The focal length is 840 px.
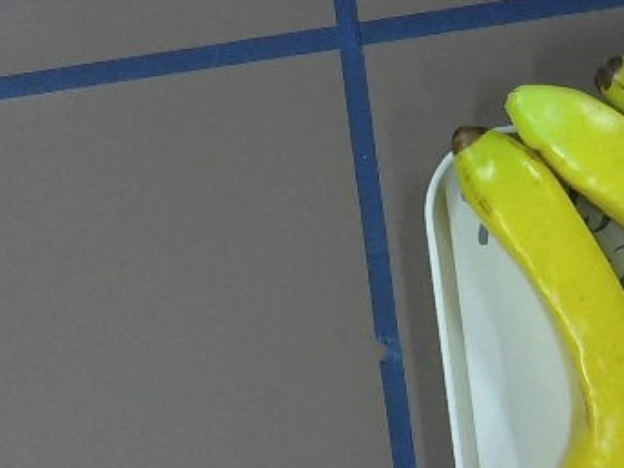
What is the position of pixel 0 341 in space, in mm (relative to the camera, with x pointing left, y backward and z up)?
(141, -376, -49)

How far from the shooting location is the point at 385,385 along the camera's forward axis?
37.0 cm

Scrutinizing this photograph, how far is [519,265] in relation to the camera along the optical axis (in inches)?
13.21

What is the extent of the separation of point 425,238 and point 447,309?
3.2 cm

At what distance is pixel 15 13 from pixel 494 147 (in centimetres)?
21.4

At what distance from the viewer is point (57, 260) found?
373 millimetres

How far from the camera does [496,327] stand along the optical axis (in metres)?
0.37

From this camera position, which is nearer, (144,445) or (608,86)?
(608,86)

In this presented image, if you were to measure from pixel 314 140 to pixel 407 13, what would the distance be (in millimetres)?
66

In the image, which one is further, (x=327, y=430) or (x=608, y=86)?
(x=327, y=430)

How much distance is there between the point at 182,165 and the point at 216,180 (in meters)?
0.02

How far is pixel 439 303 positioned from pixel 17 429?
0.20m

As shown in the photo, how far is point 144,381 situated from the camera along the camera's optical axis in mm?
374

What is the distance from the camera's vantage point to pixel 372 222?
36.7cm

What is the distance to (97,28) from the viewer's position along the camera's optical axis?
0.37 metres

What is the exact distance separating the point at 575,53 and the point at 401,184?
3.55 inches

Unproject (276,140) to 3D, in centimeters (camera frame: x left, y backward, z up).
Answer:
(1.5, -36.7, 4.1)

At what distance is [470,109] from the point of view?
14.30 inches

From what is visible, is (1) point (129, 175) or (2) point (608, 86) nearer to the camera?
(2) point (608, 86)

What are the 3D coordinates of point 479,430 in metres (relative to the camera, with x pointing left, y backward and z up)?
(-0.073, -0.369, -0.086)

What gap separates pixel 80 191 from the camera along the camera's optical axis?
0.37 m
